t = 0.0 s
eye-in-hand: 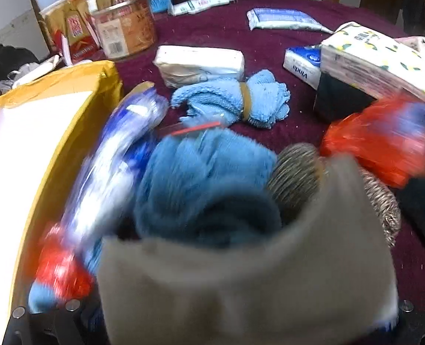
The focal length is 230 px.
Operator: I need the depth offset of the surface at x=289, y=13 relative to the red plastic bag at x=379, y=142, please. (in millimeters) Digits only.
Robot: 225
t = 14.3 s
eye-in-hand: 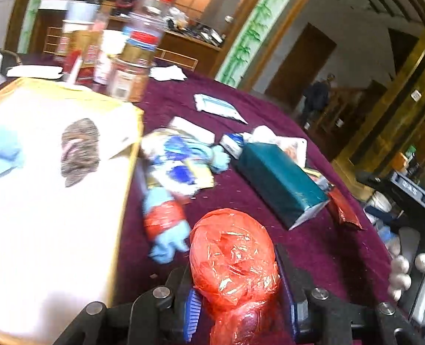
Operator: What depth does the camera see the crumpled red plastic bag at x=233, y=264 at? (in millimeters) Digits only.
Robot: 89
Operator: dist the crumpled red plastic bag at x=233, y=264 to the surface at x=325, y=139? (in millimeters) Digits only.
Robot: 3404
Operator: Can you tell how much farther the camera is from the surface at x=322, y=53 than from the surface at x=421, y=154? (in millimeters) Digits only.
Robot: 2025
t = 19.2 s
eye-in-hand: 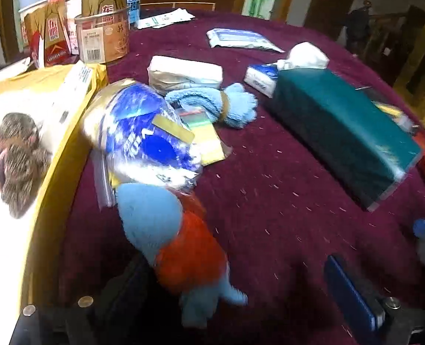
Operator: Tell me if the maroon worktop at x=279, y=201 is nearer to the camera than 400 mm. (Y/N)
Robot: Y
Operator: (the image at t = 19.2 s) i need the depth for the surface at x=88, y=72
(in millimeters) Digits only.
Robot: 171
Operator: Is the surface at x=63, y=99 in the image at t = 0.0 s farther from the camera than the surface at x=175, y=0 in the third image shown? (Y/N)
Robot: N
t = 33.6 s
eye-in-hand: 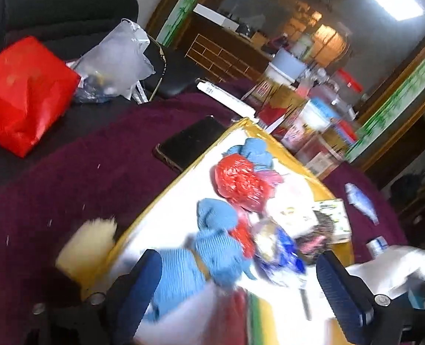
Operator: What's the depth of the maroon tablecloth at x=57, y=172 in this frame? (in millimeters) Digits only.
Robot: 164
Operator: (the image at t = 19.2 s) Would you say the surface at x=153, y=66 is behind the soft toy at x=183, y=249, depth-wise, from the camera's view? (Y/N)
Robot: Y
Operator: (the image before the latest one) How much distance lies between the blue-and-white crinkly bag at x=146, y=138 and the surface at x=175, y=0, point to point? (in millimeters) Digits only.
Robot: 1136
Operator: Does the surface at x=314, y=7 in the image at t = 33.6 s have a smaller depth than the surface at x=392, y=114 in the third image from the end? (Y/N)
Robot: Y
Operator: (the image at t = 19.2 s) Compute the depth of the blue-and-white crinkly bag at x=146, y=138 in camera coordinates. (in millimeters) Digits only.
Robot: 122
